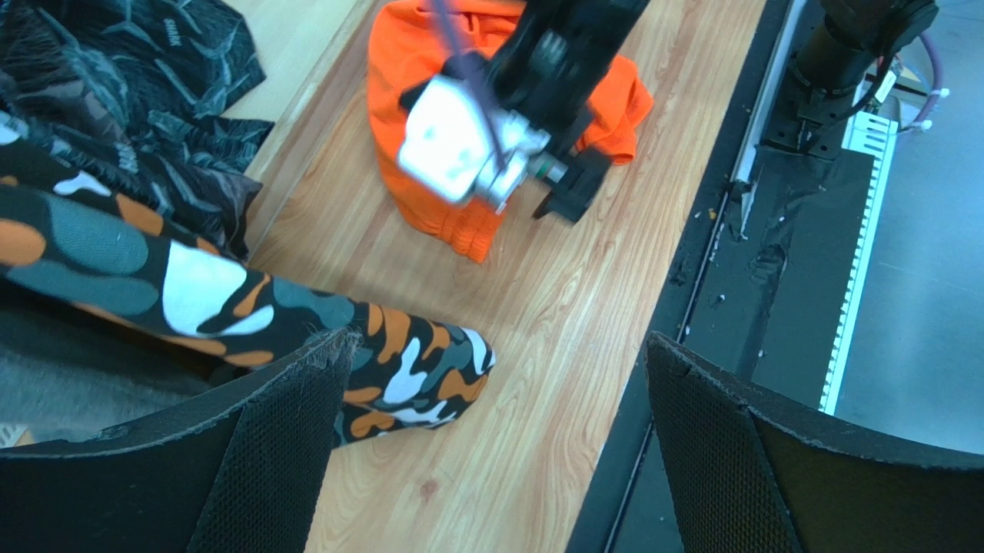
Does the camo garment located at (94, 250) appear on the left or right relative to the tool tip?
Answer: left
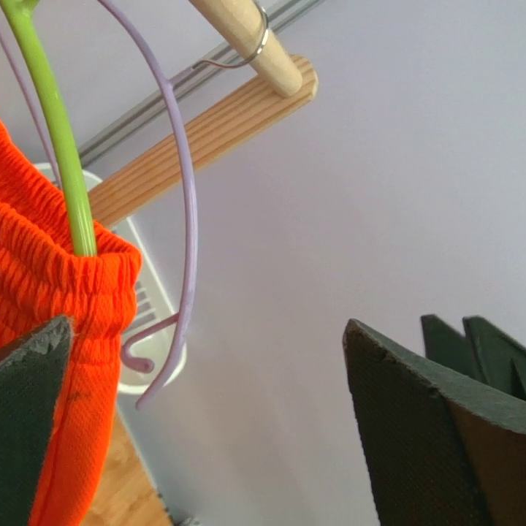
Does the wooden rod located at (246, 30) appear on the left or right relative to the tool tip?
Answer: right
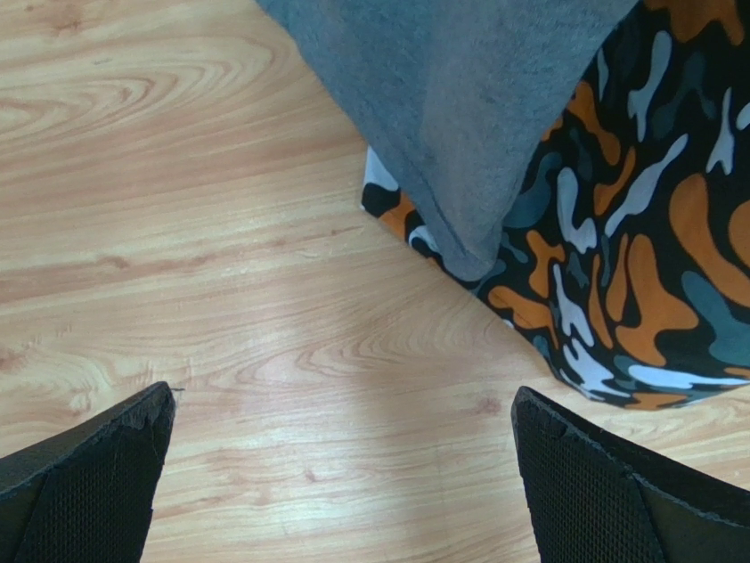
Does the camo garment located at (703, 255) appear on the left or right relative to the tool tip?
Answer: right
